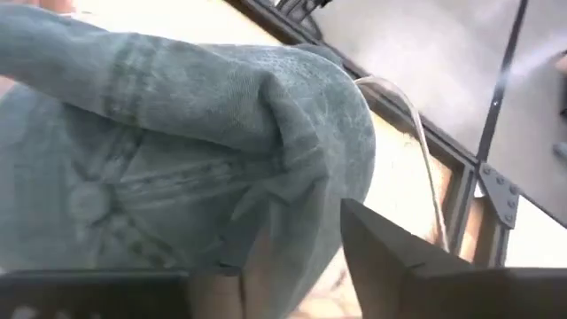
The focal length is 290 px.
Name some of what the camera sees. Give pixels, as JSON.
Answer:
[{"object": "dark hat", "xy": [177, 133]}]

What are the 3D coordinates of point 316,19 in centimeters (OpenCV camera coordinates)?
(19.7, -82.1, 167.0)

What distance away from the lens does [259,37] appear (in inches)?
13.70

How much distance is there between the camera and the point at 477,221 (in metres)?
0.33

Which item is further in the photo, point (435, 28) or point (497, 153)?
point (435, 28)

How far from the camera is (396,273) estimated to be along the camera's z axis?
0.07m

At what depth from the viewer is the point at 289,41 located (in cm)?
34.9

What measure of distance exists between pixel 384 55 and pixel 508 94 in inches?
38.61

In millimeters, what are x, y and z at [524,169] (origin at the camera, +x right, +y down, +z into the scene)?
(1462, 53, 1721)

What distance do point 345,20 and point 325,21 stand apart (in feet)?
0.49

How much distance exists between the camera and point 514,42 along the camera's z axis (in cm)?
224.1

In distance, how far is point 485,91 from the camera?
189.7 cm

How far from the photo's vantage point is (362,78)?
0.35 metres

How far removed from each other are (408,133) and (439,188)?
76 mm

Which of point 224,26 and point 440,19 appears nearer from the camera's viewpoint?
point 224,26

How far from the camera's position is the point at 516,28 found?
7.663 ft

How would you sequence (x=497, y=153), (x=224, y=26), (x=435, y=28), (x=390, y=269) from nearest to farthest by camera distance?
1. (x=390, y=269)
2. (x=224, y=26)
3. (x=497, y=153)
4. (x=435, y=28)

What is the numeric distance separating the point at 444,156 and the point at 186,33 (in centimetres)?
34.0
